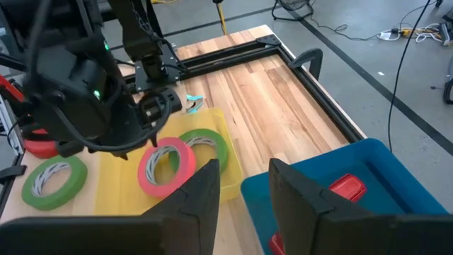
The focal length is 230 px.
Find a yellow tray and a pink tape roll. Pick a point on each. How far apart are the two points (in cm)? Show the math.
Yellow tray: pixel (122, 198), depth ≈ 45.3 cm
Pink tape roll: pixel (172, 144), depth ≈ 45.6 cm
Difference in the image plane ≈ 14.7 cm
Depth difference = 45.6 - 45.3 = 0.3 cm
Total distance = √(difference in the image plane² + depth difference²) = √(14.7² + 0.3²) = 14.7 cm
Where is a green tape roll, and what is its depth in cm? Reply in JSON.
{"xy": [44, 202], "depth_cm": 44.4}
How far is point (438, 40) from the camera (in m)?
1.982
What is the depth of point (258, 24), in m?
2.575
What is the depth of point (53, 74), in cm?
19.1
